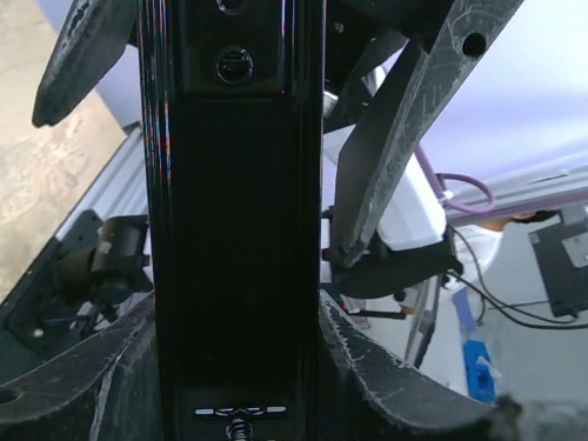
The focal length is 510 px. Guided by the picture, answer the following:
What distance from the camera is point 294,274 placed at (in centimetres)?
10.5

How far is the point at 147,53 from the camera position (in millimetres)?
90

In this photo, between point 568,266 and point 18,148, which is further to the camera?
point 568,266

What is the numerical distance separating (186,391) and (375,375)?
0.05m

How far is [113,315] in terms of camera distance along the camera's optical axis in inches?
24.57

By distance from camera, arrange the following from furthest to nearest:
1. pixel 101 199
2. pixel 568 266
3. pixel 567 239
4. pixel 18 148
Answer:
1. pixel 567 239
2. pixel 568 266
3. pixel 101 199
4. pixel 18 148

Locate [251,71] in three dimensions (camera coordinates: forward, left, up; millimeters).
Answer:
(91, 8, 27)

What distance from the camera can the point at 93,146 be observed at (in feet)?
2.35

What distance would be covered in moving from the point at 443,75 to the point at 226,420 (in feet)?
0.39

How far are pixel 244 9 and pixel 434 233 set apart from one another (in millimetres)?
383

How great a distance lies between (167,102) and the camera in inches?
3.61

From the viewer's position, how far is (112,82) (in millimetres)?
764

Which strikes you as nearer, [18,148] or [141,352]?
[141,352]

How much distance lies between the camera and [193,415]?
0.361 feet

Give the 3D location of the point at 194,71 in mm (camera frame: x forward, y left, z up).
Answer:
(90, 18, 27)

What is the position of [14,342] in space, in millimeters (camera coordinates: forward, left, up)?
(532, 303, -132)

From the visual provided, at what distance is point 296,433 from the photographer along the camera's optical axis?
0.371ft

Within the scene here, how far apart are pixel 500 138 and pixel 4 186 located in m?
0.68

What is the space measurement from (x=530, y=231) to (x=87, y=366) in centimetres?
97.0

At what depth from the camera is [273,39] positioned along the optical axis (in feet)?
0.30

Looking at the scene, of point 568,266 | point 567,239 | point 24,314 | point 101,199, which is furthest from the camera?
point 567,239

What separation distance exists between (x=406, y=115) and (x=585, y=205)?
0.71 m
